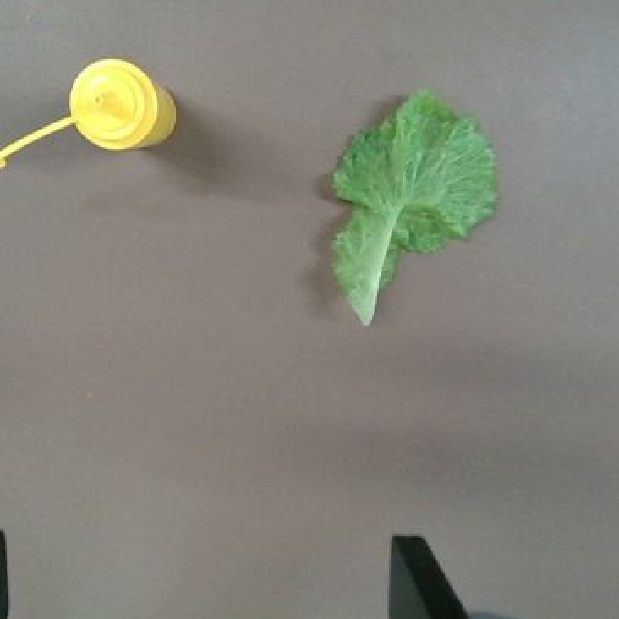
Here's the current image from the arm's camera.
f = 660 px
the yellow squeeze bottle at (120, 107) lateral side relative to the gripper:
Left.
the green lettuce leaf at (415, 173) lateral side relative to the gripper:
Right.
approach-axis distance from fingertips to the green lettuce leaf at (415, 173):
33.8cm.
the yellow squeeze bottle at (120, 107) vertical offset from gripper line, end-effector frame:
14.6cm up.
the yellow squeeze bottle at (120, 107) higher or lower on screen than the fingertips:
Higher.
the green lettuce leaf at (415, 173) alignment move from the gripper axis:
13.8cm right; 12.5cm up.
